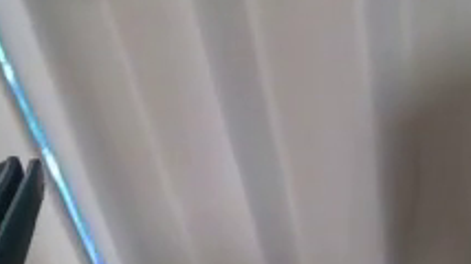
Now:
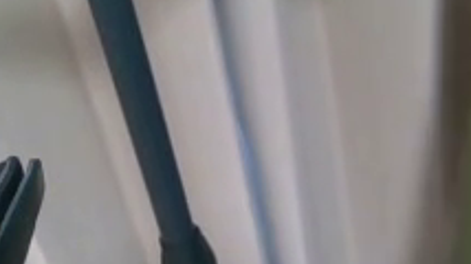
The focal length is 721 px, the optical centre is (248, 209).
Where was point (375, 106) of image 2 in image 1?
[161, 85]
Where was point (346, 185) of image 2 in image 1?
[147, 159]
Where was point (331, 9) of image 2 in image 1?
out of view
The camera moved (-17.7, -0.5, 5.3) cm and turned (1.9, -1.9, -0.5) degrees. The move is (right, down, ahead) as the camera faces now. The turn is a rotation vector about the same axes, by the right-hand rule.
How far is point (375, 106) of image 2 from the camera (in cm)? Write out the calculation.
Same point in image 1: (161, 85)
Lens distortion: small
Corrected for the turn = (161, 85) rotated by (-1.9, 1.9, 0.5) degrees = (187, 109)
Disparity in x = 187 - 375 = -188 px
Pixels from centre = 187 - 248 = -61 px
Depth = (focal length × move right - pixels from centre × move ahead) / disparity = (721 × (-17.7) - (-61) × 5.3) / (-188) = (-12761.7 - (-323.3)) / (-188) = -12438.4 / (-188) = 66.2 cm
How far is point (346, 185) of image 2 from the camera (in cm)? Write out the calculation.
Same point in image 1: (147, 159)
Lens distortion: small
Corrected for the turn = (147, 159) rotated by (-1.9, 1.9, 0.5) degrees = (172, 182)
Disparity in x = 172 - 346 = -174 px
Pixels from centre = 172 - 248 = -76 px
Depth = (focal length × move right - pixels from centre × move ahead) / disparity = (721 × (-17.7) - (-76) × 5.3) / (-174) = (-12761.7 - (-402.8)) / (-174) = -12358.9 / (-174) = 71.0 cm
